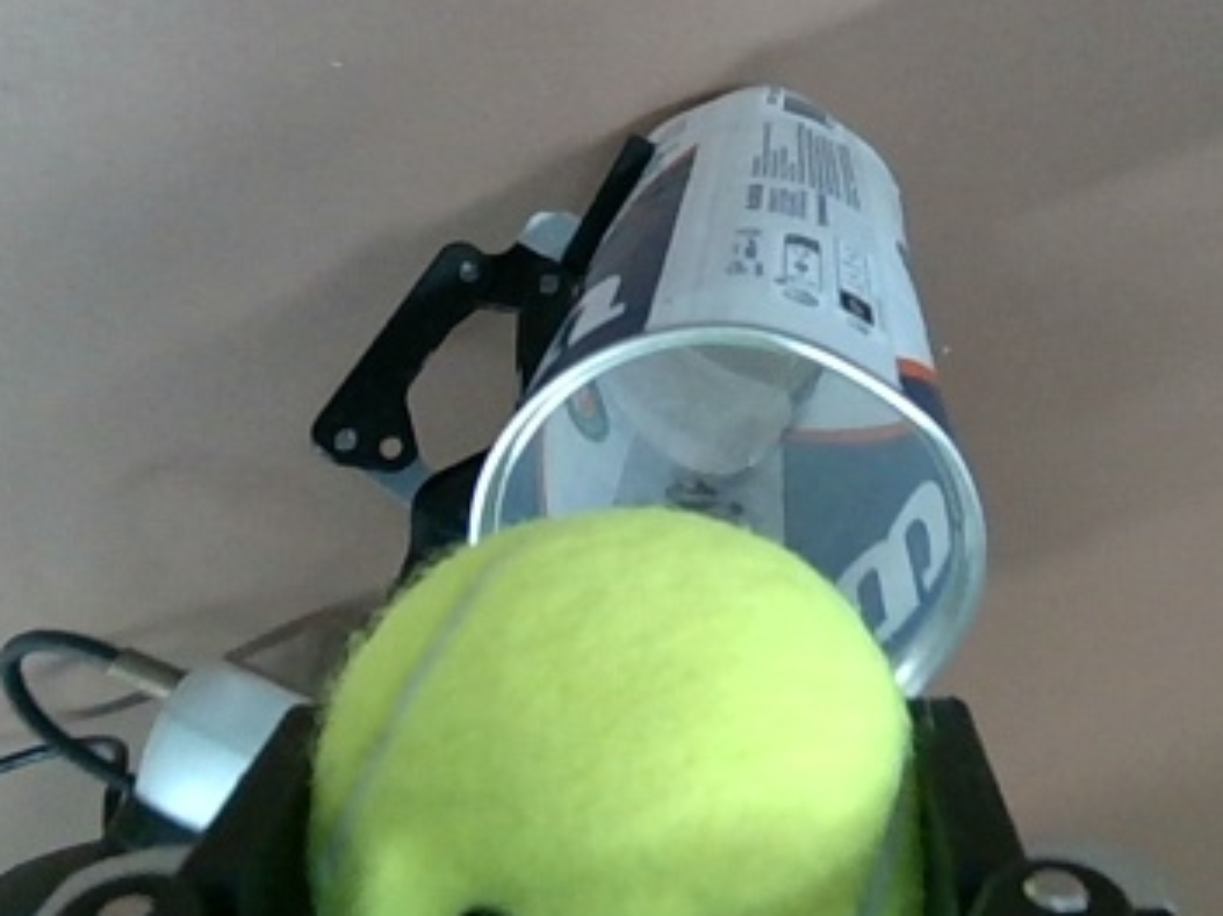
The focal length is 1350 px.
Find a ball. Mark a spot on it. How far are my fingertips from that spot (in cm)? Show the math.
Where the fingertips would meet: pixel (627, 754), depth ~ 16.4 cm
Ball: pixel (614, 792), depth ~ 12.2 cm
Ahead = object depth - fingertip depth = 12.2 - 16.4 = -4.2 cm
Right of the fingertips ~ 0.2 cm
Down from the fingertips ~ -1.2 cm
Straight-line distance = sqrt(ahead**2 + right**2 + down**2) = sqrt((-4.2)**2 + 0.2**2 + (-1.2)**2) = 4.4 cm
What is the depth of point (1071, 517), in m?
0.451
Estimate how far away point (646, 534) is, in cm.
14.8
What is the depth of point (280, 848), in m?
0.127
